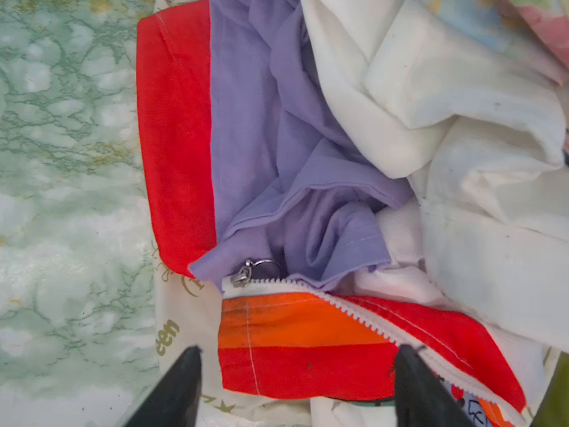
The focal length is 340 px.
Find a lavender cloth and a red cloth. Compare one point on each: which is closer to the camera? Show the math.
Lavender cloth: at (299, 193), depth ~ 18.3 cm
Red cloth: at (174, 33), depth ~ 25.2 cm
Compare the depths: 18.3 < 25.2
Closer to the camera: lavender cloth
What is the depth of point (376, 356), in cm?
18.8
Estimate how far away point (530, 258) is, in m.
0.135
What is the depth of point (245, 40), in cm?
24.7
